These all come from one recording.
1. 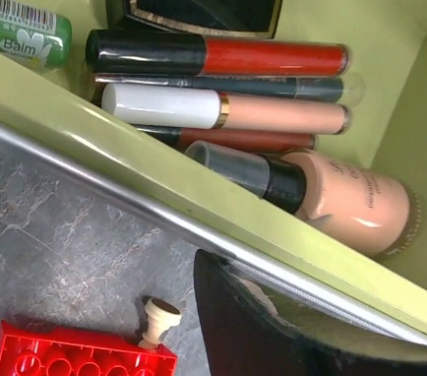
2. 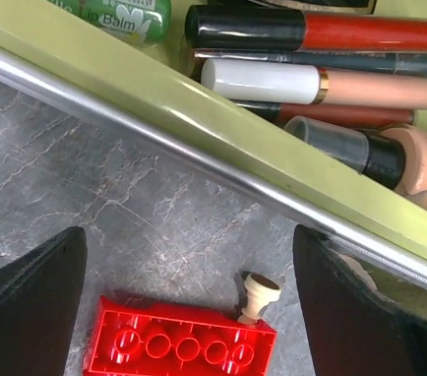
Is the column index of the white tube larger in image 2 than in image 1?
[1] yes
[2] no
1
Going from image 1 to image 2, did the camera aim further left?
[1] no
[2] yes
2
